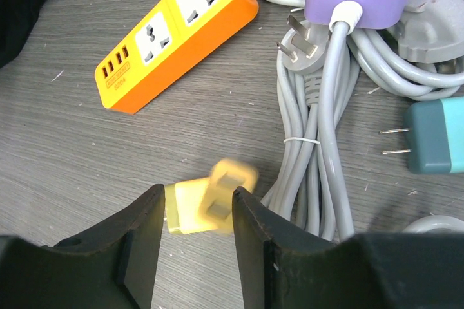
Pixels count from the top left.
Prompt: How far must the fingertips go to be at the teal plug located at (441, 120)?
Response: roughly 139 mm

